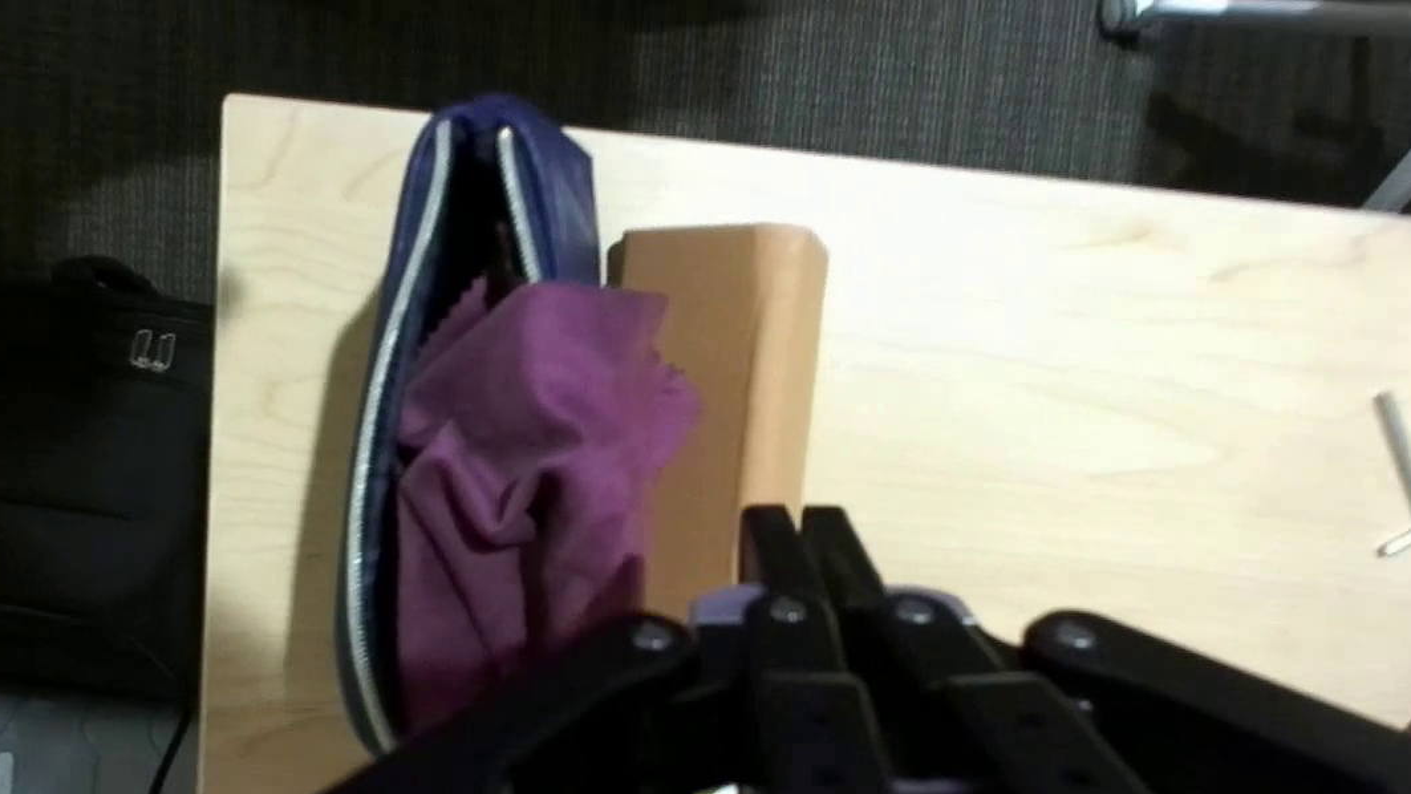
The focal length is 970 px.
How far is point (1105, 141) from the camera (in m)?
1.098
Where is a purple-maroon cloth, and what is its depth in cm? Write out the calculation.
Pixel: (548, 413)
Endpoints: (397, 505), (644, 510)
Size in pixels = √((644 − 397)² + (510 − 505)²) = 247 px
Real size ≈ 5.4 cm
Depth = focal length × real size ÷ size in pixels = 970 × 5.4 ÷ 247 = 21.2 cm
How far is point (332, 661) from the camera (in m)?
0.344
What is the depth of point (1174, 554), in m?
0.366
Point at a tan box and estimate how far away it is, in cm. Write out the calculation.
Pixel: (737, 274)
Endpoints: (717, 227), (736, 545)
Size in pixels = √((736 − 717)² + (545 − 227)²) = 319 px
Real size ≈ 9.4 cm
Depth = focal length × real size ÷ size in pixels = 970 × 9.4 ÷ 319 = 28.6 cm
